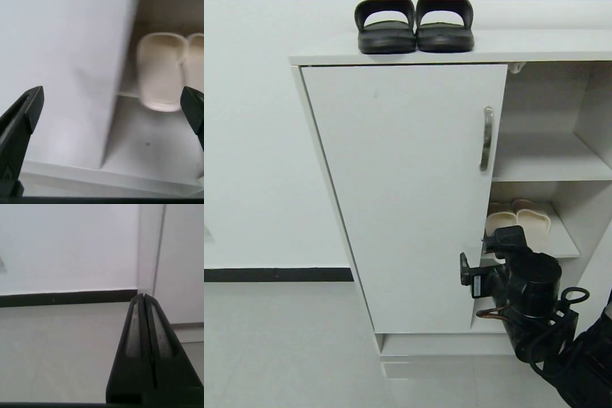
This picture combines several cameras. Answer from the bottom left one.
Roughly how far is the surface at <60, 328> from the cabinet at <203, 260> in the actual scene?
A) 54.3 centimeters
B) 95.0 centimeters
Answer:
A)
What's the camera depth reading for the surface at <188, 348>?
A) 42.8 centimeters
B) 61.9 centimeters
Answer:
B)
Can you tell how far the cabinet at <203, 260> is from the camera?
A) 26.4 centimeters
B) 39.9 centimeters
Answer:
B)
In this picture, how far from the camera is the surface at <74, 355>?
A) 33.8 centimeters
B) 64.9 centimeters
C) 124.5 centimeters
D) 17.6 centimeters
Answer:
B)
Estimate how far from the lens the surface at <66, 276> is.
A) 33.6 centimeters
B) 71.6 centimeters
C) 152.7 centimeters
Answer:
B)
Please verify whether the lens is less than 200 centimeters from the surface at <37, 357>.
A) No
B) Yes
Answer:
B)
